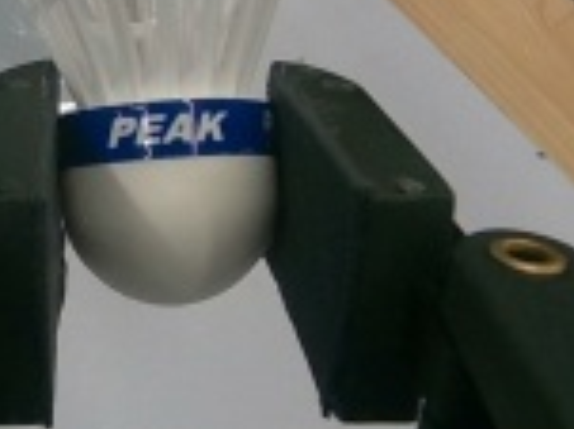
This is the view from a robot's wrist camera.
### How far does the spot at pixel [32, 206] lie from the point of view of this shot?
72 mm

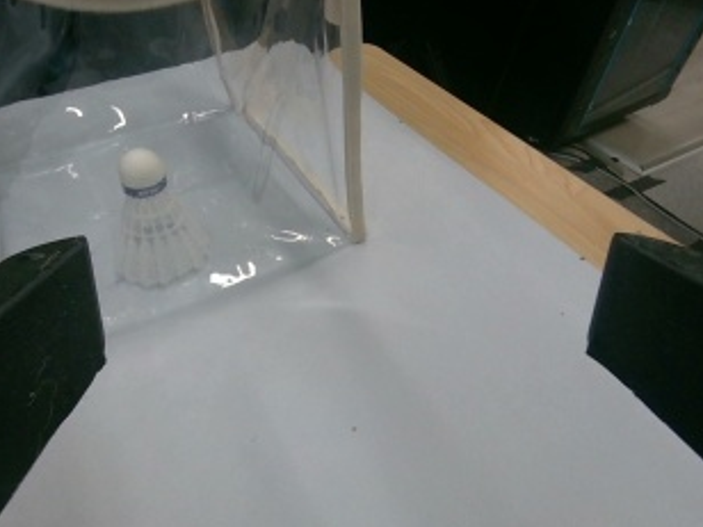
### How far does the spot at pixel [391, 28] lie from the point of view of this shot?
1463 mm

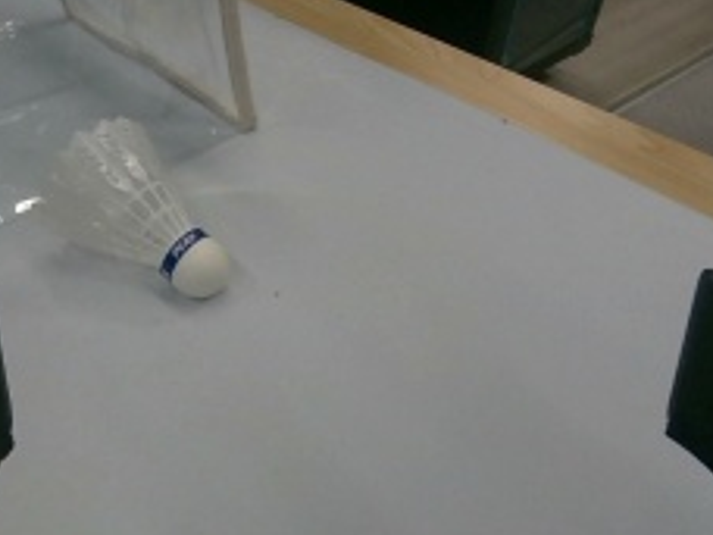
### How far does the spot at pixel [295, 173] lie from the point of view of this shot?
362 mm

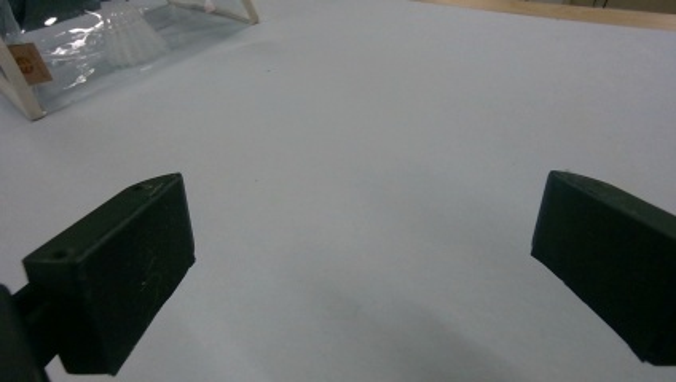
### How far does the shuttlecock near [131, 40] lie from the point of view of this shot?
412 mm

